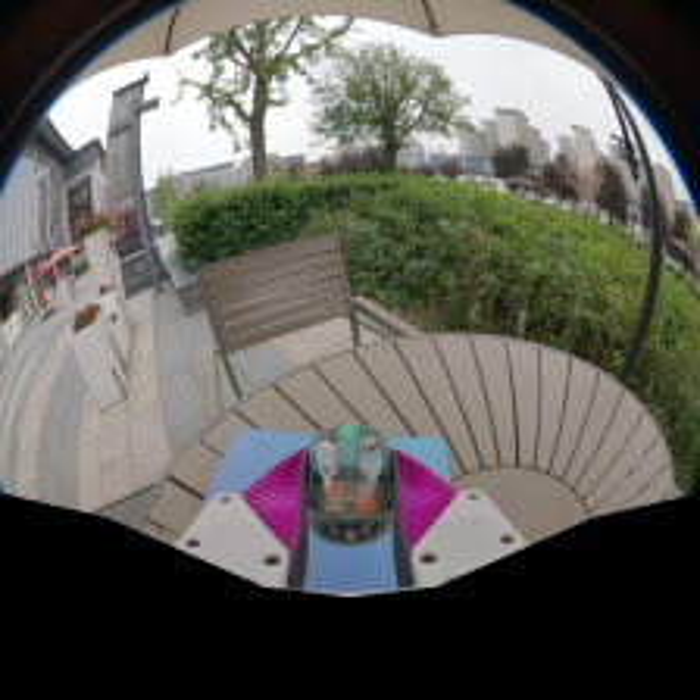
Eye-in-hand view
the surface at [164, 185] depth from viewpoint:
328.3 cm
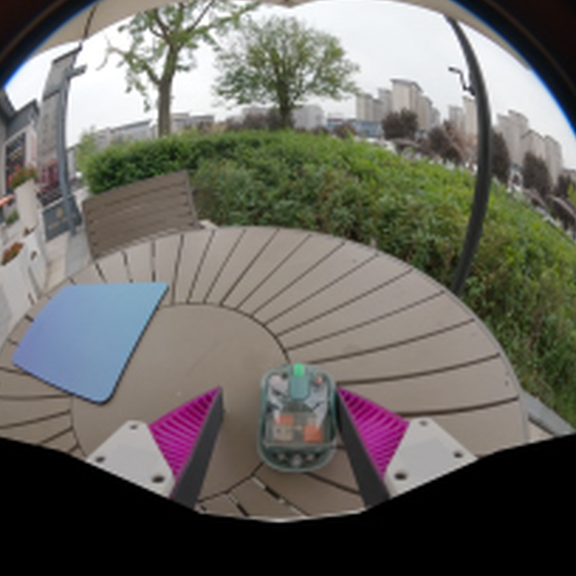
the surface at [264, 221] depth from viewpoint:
227.2 cm
